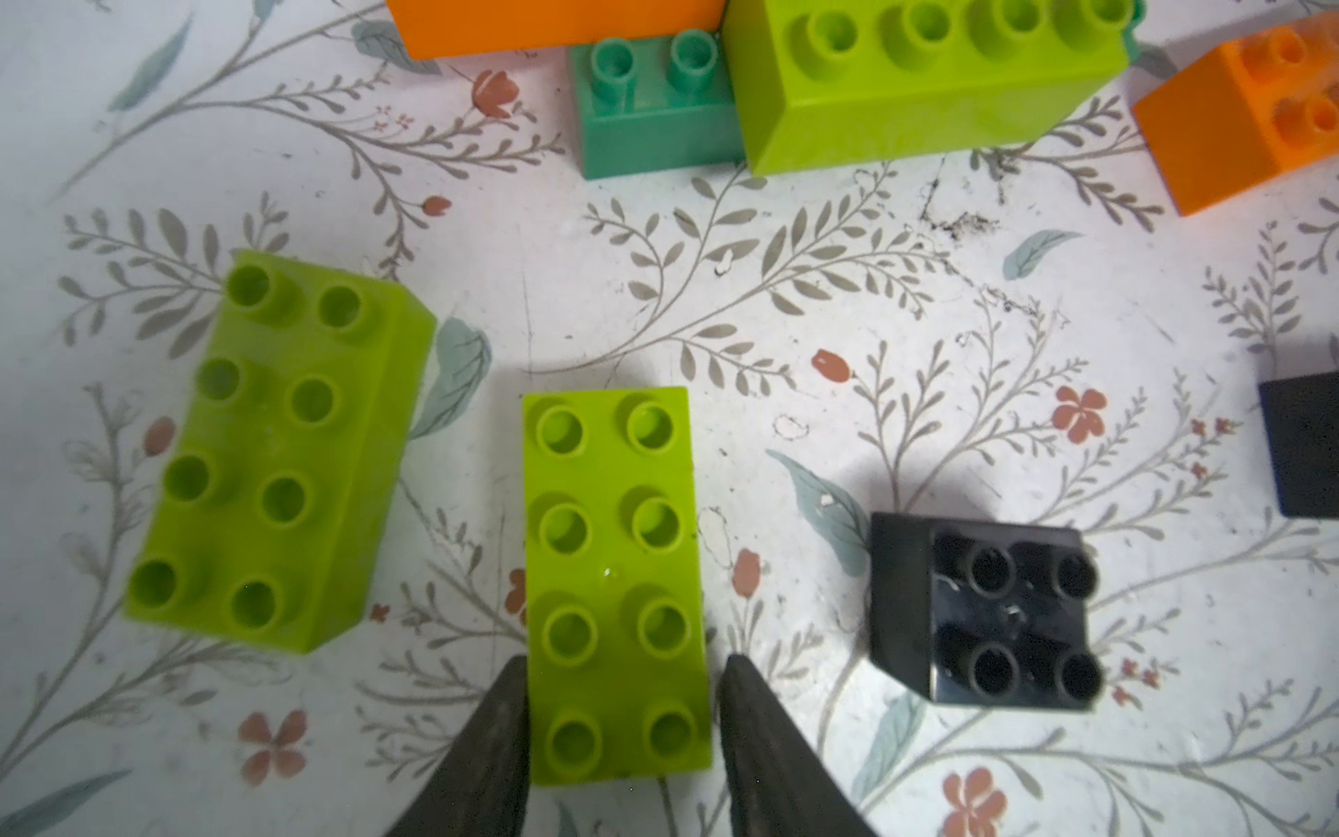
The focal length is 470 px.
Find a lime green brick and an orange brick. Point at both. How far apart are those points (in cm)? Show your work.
Lime green brick: pixel (621, 695), depth ≈ 8.0 cm
Orange brick: pixel (443, 30), depth ≈ 9.2 cm
Difference in the image plane ≈ 12.1 cm
Depth difference = 9.2 - 8.0 = 1.2 cm
Straight-line distance = sqrt(difference in the image plane^2 + depth difference^2) = sqrt(12.1^2 + 1.2^2) = 12.2 cm
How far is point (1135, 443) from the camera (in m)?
0.11
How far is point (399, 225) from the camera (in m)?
0.10
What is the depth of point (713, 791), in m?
0.09
